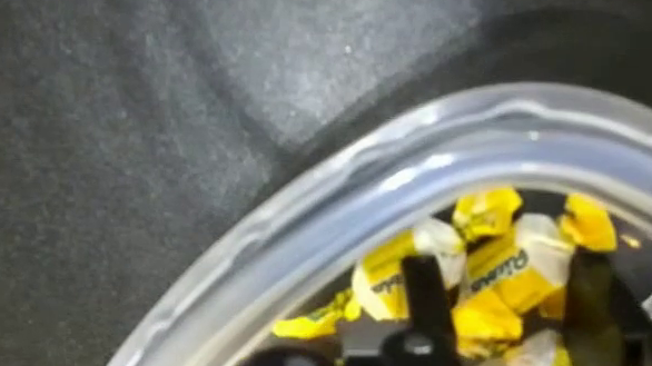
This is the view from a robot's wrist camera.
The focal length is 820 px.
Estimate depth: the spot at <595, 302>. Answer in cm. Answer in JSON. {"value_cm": 14.8}
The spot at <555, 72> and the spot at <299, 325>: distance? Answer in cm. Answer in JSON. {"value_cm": 7.4}
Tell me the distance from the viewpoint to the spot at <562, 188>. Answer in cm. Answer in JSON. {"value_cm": 15.5}
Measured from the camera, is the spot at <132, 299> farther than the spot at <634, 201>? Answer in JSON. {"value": true}
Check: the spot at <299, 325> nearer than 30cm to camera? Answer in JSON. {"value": true}
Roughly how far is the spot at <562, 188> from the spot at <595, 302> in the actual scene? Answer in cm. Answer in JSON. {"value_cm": 2.3}
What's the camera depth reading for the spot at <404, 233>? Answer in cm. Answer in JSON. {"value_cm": 16.1}
